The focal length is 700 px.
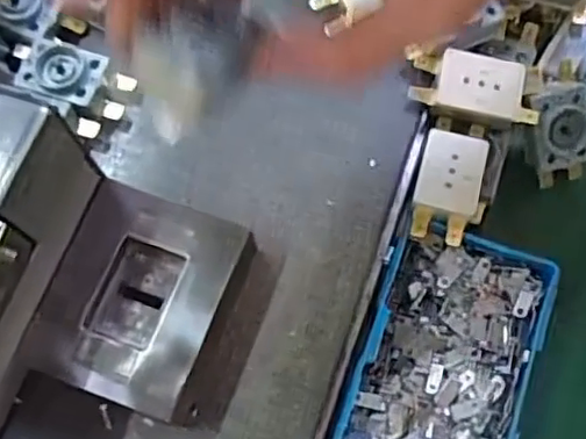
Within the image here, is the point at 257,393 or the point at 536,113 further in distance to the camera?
the point at 536,113

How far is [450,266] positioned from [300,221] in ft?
0.232

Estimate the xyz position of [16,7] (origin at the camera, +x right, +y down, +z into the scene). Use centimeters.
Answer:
(-12.9, -9.9, 33.0)

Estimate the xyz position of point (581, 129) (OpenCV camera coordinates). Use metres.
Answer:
(0.135, -0.042, 0.324)

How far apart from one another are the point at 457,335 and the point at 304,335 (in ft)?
0.232

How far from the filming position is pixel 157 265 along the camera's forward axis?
289mm

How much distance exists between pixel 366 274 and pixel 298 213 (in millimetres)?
41

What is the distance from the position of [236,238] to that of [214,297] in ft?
0.085

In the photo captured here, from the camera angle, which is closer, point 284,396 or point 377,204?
point 284,396

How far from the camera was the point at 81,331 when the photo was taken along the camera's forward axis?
0.275 metres

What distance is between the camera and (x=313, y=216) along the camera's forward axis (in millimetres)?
310

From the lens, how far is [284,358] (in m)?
0.289

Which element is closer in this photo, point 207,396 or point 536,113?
point 207,396

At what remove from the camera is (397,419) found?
0.975 ft

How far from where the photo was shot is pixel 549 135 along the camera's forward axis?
32.5cm

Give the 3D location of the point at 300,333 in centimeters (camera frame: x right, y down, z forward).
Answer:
(0.3, 4.7, 29.1)

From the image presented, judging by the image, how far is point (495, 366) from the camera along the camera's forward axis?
302 mm

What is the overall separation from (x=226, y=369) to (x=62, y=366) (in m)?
0.064

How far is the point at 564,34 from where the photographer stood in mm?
344

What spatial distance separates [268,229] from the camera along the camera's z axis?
310 millimetres
